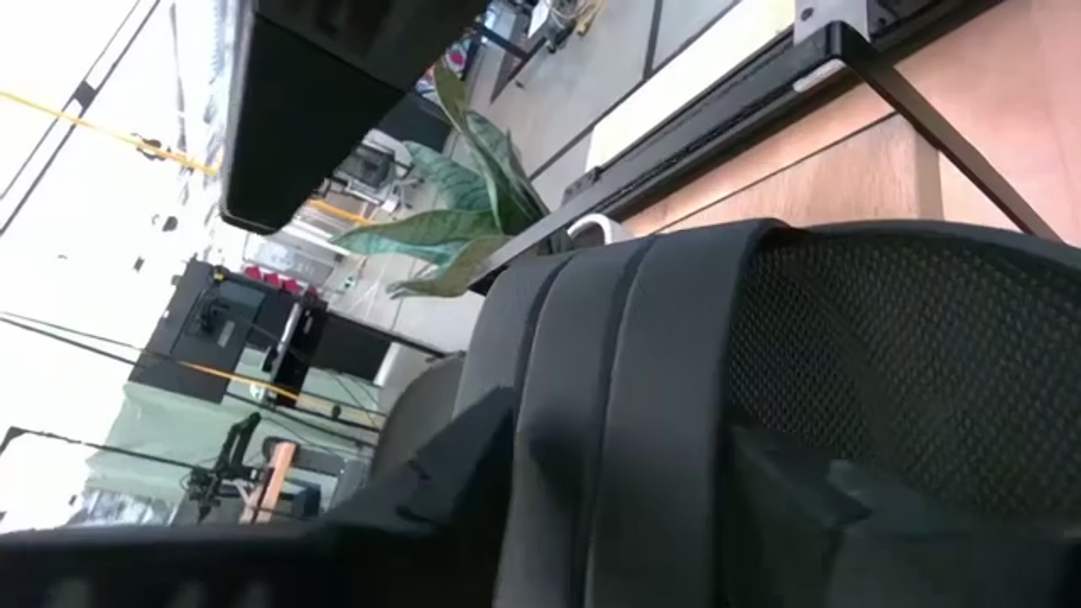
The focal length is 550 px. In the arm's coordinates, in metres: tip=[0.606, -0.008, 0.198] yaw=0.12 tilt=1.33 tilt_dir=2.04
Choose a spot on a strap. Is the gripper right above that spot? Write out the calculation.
Strap: at (678, 372)
Where the gripper would land: (595, 404)
Offset right in the image ~ 0.024 m
Offset up in the image ~ -0.010 m (as if seen from straight overhead; perspective puts the point's pixel above the landing spot)
Image right, in the arm's axes = (cos(yaw), sin(yaw)) = (cos(0.12), sin(0.12)) = (0.993, 0.120)
Image up, in the arm's axes = (-sin(yaw), cos(yaw)) = (-0.120, 0.993)
Move = offset right * image right + offset up * image up = 0.024 * (0.993, 0.120) + (-0.010) * (-0.120, 0.993) = (0.025, -0.007) m
Target = tip + move = (0.606, -0.008) + (0.025, -0.007) = (0.631, -0.015) m
Distance to move = sqrt(0.025**2 + (-0.007)**2) = 0.026 m
Lined up (within 0.02 m)? 0.026 >= 0.02, so no
